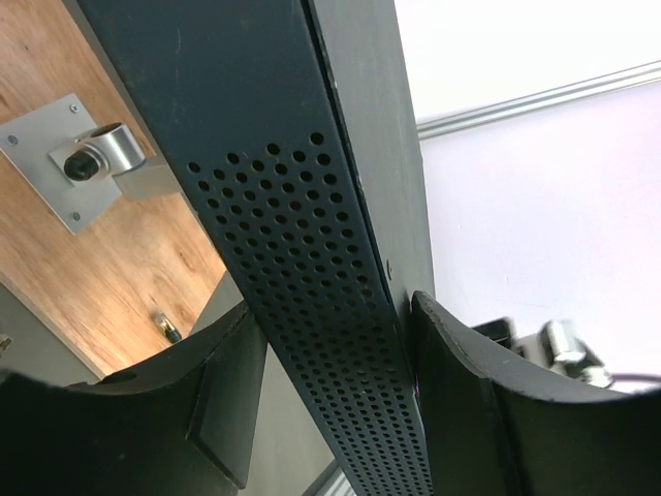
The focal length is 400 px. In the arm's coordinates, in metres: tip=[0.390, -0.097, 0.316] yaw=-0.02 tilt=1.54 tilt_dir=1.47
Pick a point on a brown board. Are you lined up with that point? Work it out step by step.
Brown board: at (143, 260)
Where the gripper would land if lowered vertically: (338, 300)
Error right in the picture ≈ 0.120 m, ignoring height (the point only appears left of the landing spot because of the viewpoint)
Error up in the picture ≈ 0.164 m
Picture right, in the arm's axes = (cos(yaw), sin(yaw)) = (cos(-0.02), sin(-0.02)) = (1.000, -0.020)
Picture up, in the arm's axes = (-sin(yaw), cos(yaw)) = (0.020, 1.000)
Move = error right × picture right + error up × picture up = 0.120 × (1.000, -0.020) + 0.164 × (0.020, 1.000) = (0.123, 0.162) m
Goal = tip + move = (0.390, -0.097) + (0.123, 0.162) = (0.513, 0.065) m
Length of the move = √(0.123² + 0.162²) = 0.203 m
Lined up (within 0.02 m)? 0.203 ≥ 0.02, so no
